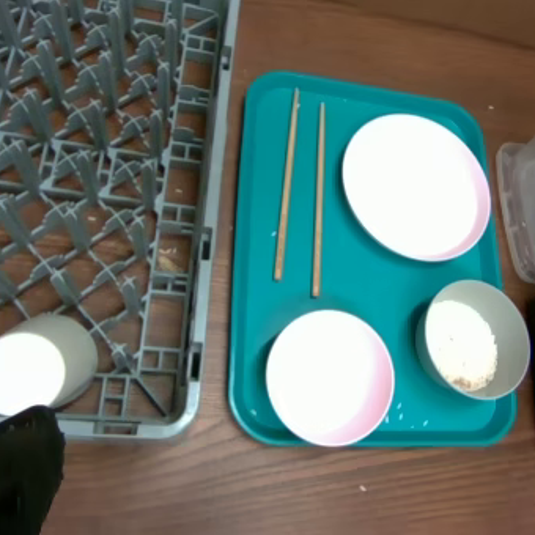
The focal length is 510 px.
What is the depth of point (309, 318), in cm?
47.3
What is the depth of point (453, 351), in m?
0.542
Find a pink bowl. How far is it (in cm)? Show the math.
Pixel: (329, 372)
Opposite edges: (330, 310), (330, 446)
Span in pixels = 446 − 310 = 136 px
Real span ≈ 11.9 cm
Distance from the camera = focal length × real span / span in pixels = 510 × 11.9 / 136 = 44.6 cm
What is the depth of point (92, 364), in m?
0.410
